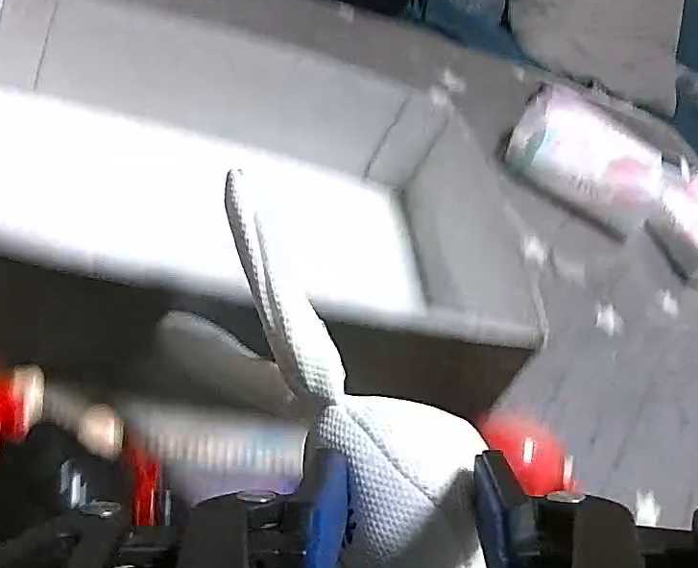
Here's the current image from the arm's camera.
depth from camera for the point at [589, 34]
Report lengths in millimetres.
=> 1942 mm
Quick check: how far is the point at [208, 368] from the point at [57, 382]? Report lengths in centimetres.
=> 6.3 cm
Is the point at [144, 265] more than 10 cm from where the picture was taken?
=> yes
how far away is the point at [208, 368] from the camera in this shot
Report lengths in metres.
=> 0.273 m
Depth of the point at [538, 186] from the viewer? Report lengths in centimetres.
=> 55.5 cm
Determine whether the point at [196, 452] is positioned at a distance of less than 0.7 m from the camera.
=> yes
